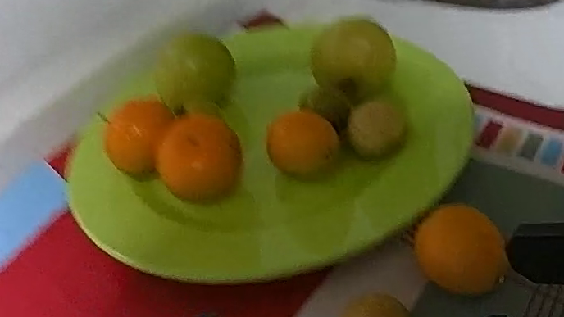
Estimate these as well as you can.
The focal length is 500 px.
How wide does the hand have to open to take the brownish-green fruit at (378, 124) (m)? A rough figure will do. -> I'd put it at 0.03 metres.
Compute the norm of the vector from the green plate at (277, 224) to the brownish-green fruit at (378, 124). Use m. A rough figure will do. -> Close to 0.07 metres.
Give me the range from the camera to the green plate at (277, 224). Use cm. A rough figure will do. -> That's 22 centimetres.
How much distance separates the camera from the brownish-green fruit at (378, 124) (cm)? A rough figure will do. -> About 24 centimetres from the camera.
